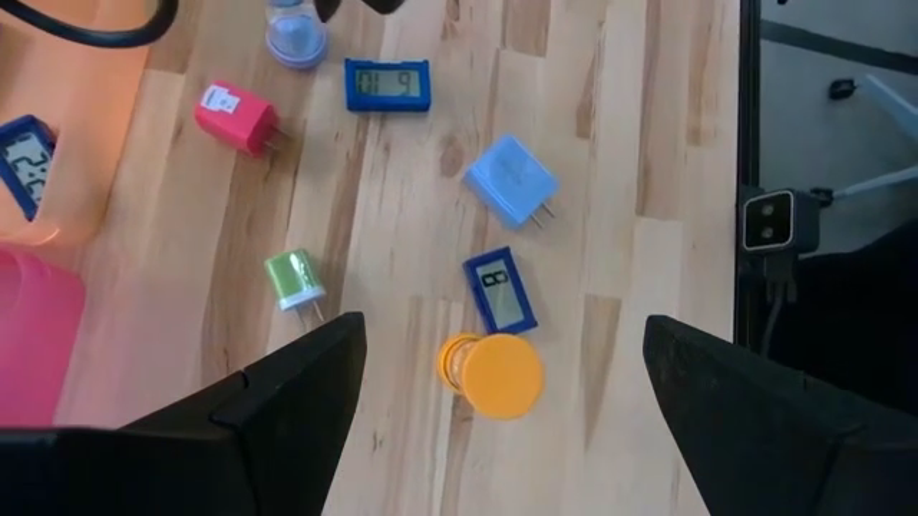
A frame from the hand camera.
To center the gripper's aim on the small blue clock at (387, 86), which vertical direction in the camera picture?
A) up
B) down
A
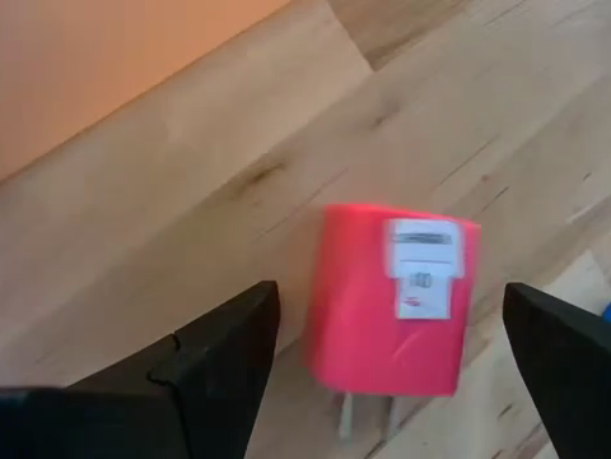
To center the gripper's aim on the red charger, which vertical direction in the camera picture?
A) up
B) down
A
